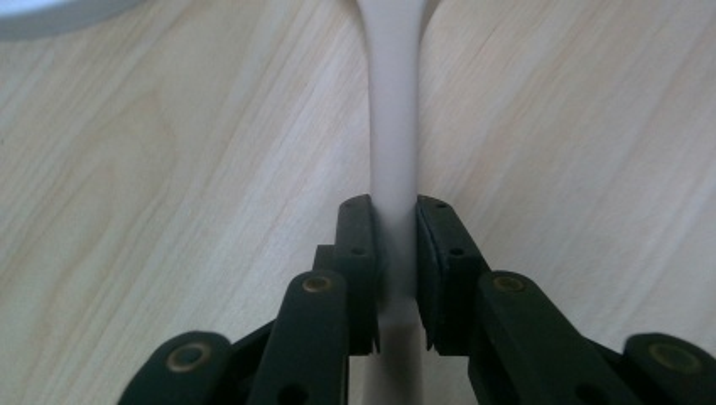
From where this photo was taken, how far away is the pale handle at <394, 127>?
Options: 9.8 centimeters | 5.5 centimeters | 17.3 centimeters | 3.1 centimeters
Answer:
9.8 centimeters
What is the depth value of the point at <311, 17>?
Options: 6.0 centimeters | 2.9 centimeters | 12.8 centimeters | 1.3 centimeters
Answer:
12.8 centimeters
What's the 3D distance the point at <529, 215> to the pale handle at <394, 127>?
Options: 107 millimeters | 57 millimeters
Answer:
57 millimeters
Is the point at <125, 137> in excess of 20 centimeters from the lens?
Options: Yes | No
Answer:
No
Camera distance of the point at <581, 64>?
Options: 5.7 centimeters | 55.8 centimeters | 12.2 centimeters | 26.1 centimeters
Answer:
12.2 centimeters
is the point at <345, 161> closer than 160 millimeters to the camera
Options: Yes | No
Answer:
Yes
